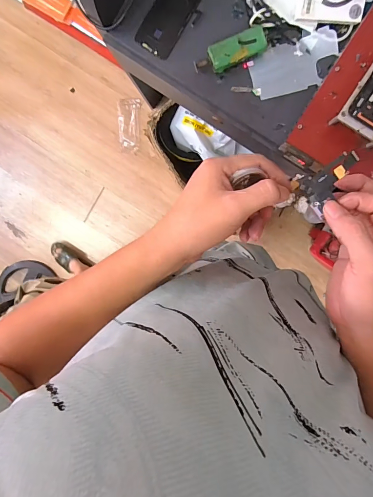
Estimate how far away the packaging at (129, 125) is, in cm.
139.3
